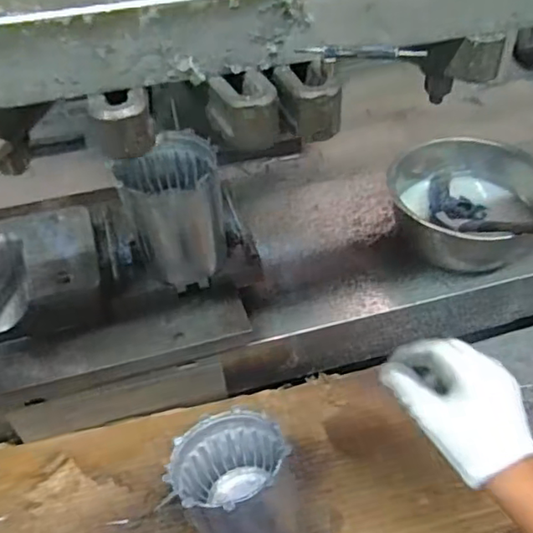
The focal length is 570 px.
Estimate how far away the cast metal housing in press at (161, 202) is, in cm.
55.5
